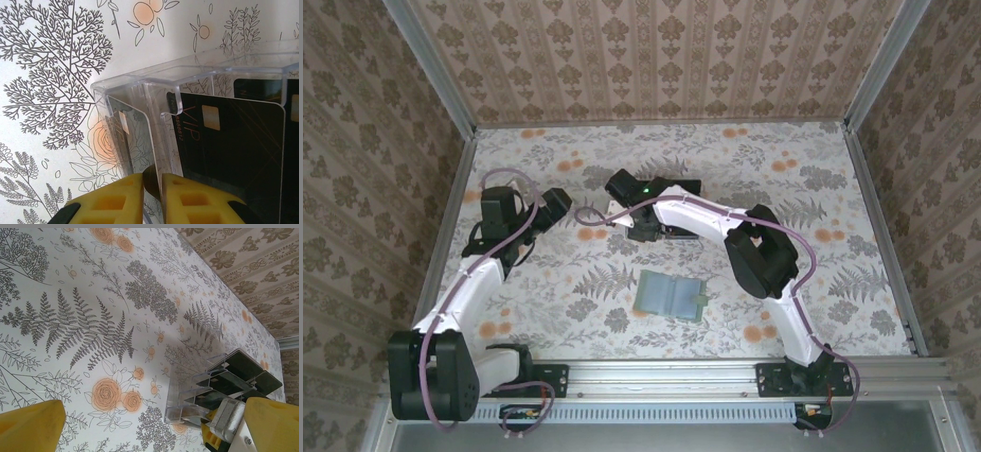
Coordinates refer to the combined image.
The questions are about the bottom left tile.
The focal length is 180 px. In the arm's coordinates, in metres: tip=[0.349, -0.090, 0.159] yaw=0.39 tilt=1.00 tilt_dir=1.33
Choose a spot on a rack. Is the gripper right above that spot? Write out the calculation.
Rack: at (187, 396)
Going straight down, the gripper lands at: (65, 401)
Offset right in the image ≈ 0.180 m
Offset up in the image ≈ 0.004 m
Image right, in the arm's axes = (cos(yaw), sin(yaw)) = (cos(0.39), sin(0.39)) = (0.925, 0.380)
Image up, in the arm's axes = (-sin(yaw), cos(yaw)) = (-0.380, 0.925)
Move = offset right * image right + offset up * image up = 0.180 * (0.925, 0.380) + 0.004 * (-0.380, 0.925) = (0.165, 0.072) m
New position = tip + move = (0.349, -0.090) + (0.165, 0.072) = (0.514, -0.018) m
Distance to move = sqrt(0.165^2 + 0.072^2) = 0.180 m
Lined up (within 0.02 m)? 0.180 >= 0.02, so no
